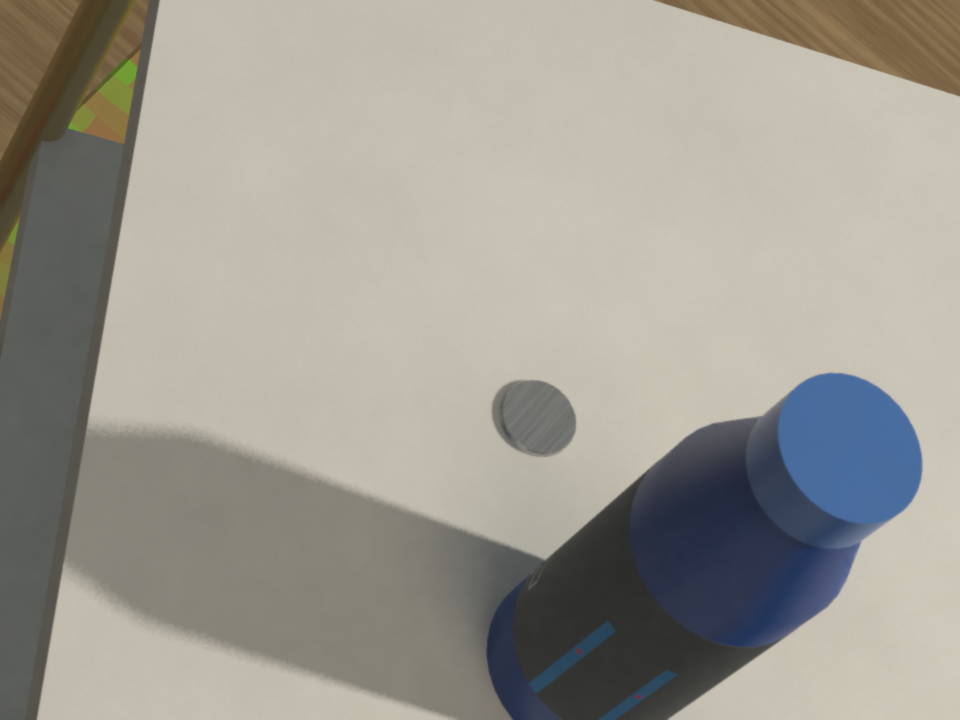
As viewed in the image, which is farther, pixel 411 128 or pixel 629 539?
pixel 411 128

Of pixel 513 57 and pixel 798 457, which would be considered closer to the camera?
pixel 798 457

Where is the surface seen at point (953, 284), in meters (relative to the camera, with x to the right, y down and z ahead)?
(0.118, -0.019, 0.714)

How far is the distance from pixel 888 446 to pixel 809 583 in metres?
0.032

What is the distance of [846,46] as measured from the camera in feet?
6.912

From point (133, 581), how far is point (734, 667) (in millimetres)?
127

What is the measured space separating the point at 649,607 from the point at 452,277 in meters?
0.127

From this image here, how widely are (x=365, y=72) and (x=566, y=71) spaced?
0.053 meters

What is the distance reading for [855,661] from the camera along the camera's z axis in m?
0.657

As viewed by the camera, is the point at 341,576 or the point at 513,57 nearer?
the point at 341,576

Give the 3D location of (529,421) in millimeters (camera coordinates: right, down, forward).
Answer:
(11, 14, 648)

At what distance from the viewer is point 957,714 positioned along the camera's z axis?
2.171ft

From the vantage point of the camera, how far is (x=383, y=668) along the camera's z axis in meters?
0.611

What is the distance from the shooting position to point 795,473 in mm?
517

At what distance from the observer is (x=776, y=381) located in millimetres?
681

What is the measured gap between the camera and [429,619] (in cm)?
62.0

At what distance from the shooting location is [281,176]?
65.2 centimetres

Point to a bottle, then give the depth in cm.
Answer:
[706,558], 54.0 cm
